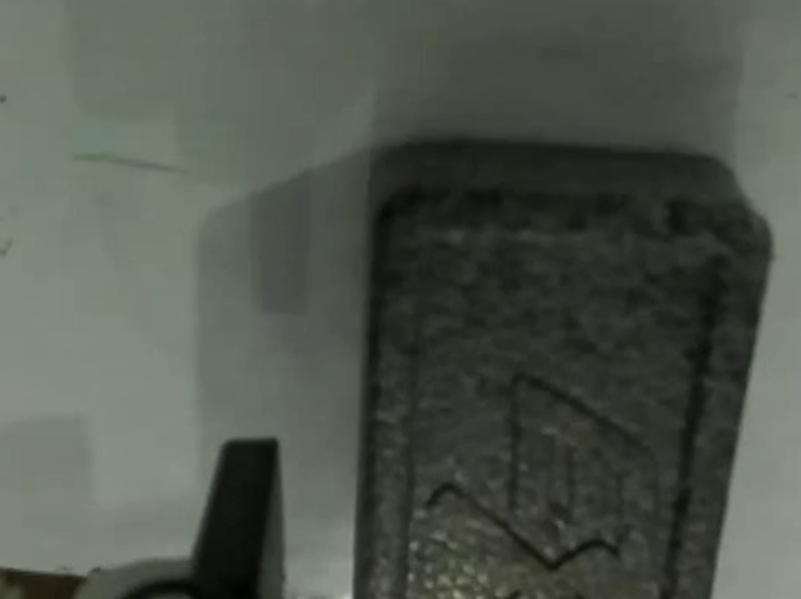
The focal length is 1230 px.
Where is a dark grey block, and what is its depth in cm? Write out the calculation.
Location: (571, 259)
Edge pixels: (365, 445), (731, 461)
Apparent span = sqrt((731 - 365)^2 + (461 - 445)^2) = 366 px
Real span ≈ 4.7 cm
Distance = focal length * real span / apparent span = 1230 * 4.7 / 366 = 15.8 cm
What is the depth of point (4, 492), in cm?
20.0
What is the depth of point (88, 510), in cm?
19.9
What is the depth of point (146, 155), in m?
0.182
